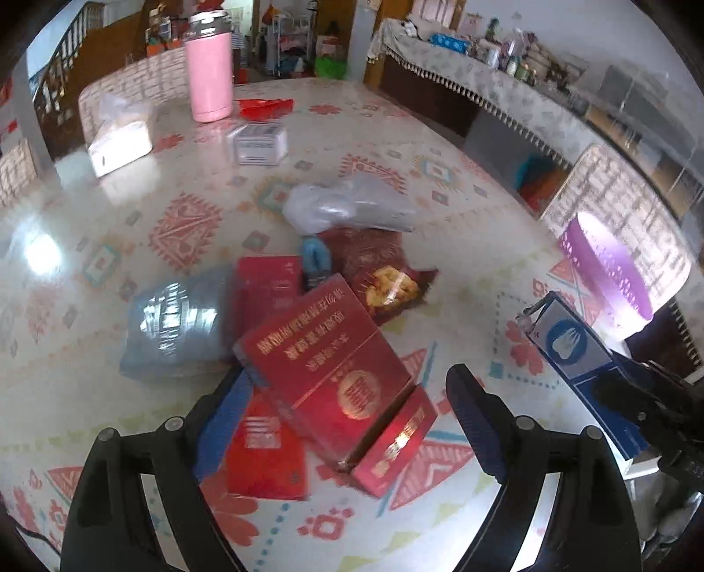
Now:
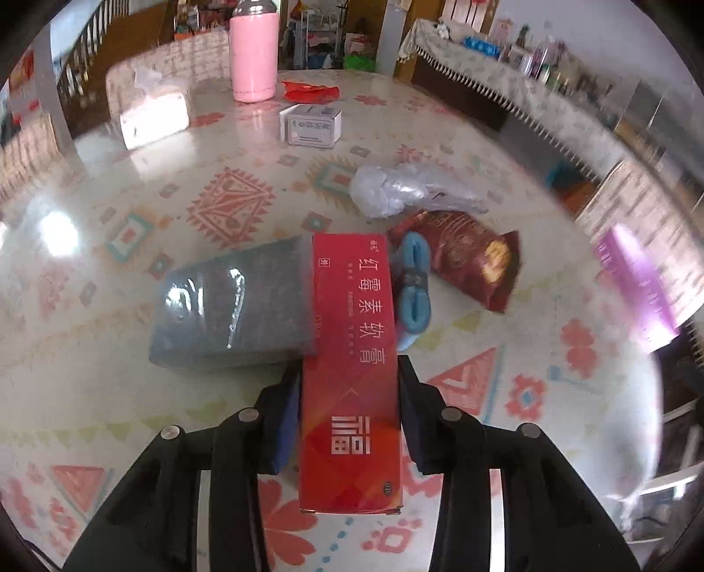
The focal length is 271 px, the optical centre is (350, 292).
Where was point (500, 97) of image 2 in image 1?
[469, 91]
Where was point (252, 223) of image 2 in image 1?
[201, 246]
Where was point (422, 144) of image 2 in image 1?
[368, 151]
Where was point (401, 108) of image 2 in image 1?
[353, 115]
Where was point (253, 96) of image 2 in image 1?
[210, 115]
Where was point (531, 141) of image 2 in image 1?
[501, 132]
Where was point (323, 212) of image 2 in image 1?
[263, 230]
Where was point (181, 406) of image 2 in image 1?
[148, 409]
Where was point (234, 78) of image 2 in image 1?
[192, 100]
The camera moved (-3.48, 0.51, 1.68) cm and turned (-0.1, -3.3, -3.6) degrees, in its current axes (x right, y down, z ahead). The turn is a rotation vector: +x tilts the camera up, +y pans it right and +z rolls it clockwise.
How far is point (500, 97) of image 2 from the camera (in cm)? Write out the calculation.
Same point in image 1: (469, 91)
Lens distortion: too large to triangulate
Depth by eye ≈ 80.8 cm
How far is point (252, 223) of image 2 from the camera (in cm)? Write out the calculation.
Same point in image 1: (201, 246)
Lens distortion: too large to triangulate
Depth by eye ≈ 17.9 cm
